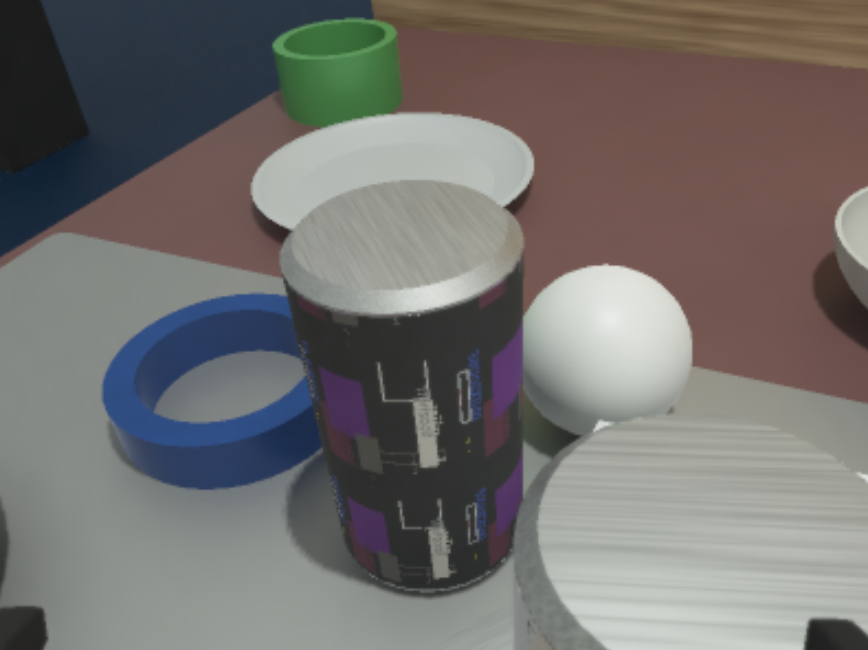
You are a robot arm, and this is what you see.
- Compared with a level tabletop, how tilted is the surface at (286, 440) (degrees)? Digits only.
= 90
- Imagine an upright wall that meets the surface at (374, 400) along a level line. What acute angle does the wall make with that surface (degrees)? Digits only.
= 0
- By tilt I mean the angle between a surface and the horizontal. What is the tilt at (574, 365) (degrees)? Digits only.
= 63
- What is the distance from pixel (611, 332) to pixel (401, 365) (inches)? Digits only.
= 4.0
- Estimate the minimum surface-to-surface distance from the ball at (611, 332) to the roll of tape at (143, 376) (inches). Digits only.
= 2.8
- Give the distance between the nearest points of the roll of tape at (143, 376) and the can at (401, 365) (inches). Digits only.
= 1.2
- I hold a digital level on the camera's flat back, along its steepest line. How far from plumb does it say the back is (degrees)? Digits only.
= 36
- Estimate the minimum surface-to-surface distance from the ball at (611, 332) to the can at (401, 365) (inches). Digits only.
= 0.8
